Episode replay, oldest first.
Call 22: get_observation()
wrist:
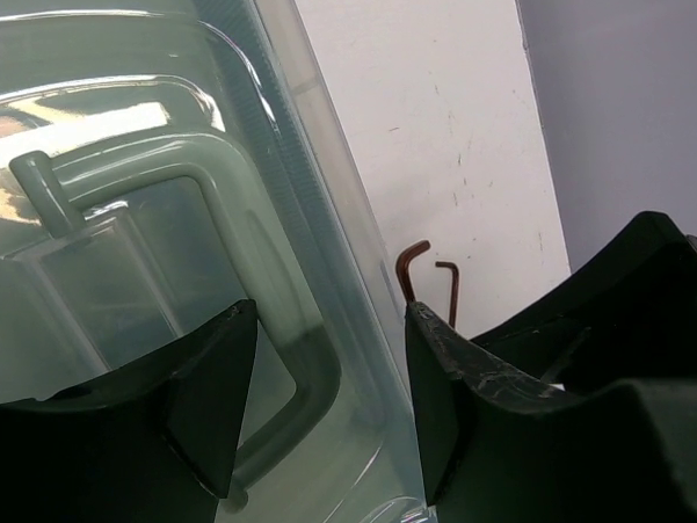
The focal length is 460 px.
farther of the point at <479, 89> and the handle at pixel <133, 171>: point at <479, 89>
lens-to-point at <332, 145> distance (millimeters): 408
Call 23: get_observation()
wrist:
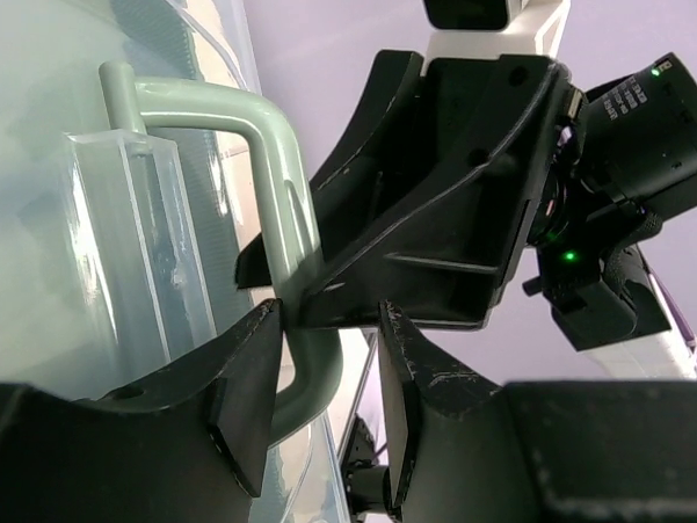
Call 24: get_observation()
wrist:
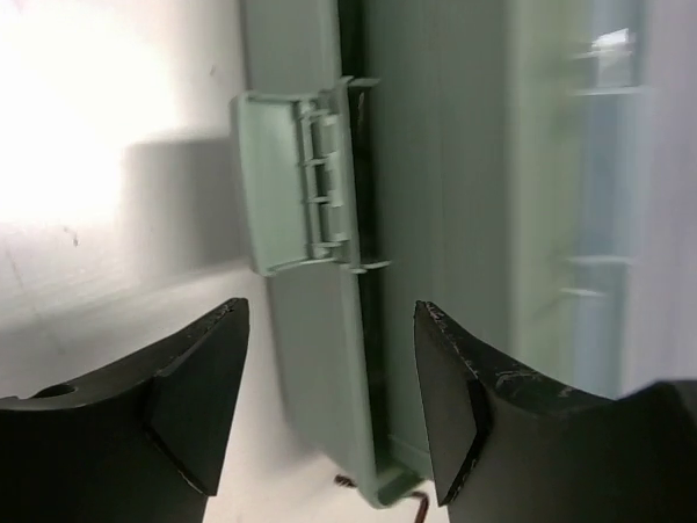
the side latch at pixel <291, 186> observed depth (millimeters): 248
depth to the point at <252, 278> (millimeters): 338
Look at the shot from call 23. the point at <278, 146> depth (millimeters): 144
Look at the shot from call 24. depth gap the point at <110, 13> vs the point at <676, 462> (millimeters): 224
